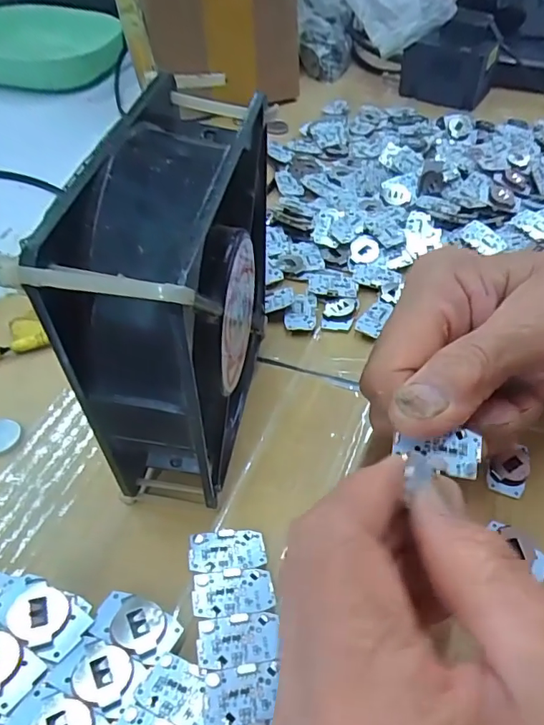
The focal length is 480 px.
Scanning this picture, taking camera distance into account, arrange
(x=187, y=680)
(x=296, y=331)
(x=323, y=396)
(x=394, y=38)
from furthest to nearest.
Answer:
(x=394, y=38), (x=296, y=331), (x=323, y=396), (x=187, y=680)

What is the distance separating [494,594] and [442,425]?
0.059 meters

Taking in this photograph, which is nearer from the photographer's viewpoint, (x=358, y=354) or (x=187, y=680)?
(x=187, y=680)

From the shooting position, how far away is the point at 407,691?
7.3 cm

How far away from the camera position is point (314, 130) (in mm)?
438

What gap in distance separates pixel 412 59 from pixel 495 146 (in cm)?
14.5

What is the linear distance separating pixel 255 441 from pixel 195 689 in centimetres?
11.6

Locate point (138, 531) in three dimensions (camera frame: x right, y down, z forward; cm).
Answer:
(-5.6, 7.4, 20.7)

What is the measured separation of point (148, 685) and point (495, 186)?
37.4 centimetres

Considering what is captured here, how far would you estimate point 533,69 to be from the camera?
0.513 meters

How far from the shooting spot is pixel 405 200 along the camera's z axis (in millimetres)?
351

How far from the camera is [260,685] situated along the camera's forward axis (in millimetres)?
147

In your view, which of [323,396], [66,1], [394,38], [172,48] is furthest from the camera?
[66,1]

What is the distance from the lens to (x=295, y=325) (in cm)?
28.3

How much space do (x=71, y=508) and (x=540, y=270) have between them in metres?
0.210

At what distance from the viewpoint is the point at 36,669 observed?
0.500 ft

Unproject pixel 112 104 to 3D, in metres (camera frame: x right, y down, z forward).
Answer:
(-0.136, -0.221, 0.509)

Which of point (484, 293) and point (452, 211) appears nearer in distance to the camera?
point (484, 293)

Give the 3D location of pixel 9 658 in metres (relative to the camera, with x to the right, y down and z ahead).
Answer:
(-0.082, 0.094, 0.151)

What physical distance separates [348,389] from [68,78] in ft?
1.410

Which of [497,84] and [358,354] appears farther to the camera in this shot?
[497,84]

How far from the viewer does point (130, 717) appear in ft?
0.469

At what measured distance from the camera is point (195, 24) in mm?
439
